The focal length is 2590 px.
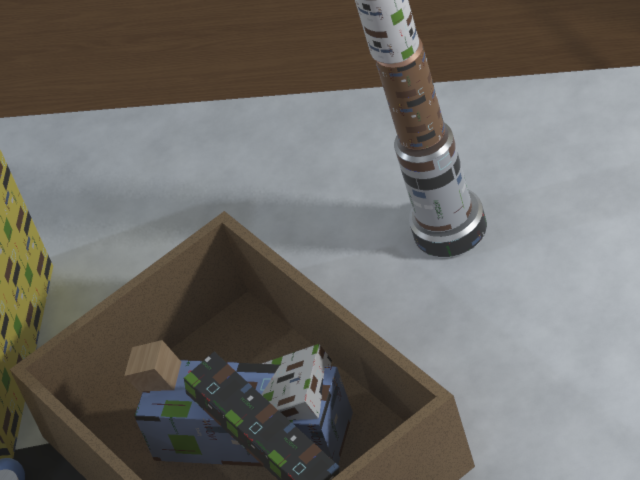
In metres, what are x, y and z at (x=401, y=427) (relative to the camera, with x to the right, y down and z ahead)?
(0.082, 0.190, 2.620)

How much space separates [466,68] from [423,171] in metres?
1.61

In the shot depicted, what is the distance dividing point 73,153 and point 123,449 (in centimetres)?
49.0

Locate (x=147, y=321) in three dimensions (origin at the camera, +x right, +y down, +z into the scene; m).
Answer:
(-0.192, 0.091, 2.878)

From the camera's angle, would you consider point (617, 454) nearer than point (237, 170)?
Yes

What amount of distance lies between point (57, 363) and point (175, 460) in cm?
16.7

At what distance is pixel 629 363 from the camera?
9.068 ft

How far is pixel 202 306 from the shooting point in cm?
292.3

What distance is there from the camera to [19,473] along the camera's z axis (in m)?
2.82

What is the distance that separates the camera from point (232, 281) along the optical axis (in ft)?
9.62

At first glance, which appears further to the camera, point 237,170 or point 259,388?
point 237,170

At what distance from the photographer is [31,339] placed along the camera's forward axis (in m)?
2.96

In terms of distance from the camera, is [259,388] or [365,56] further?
[365,56]

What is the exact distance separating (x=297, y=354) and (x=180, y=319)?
0.667ft

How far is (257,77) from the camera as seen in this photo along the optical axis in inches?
178.34

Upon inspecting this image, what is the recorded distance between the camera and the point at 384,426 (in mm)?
2778

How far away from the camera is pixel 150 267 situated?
285.3cm
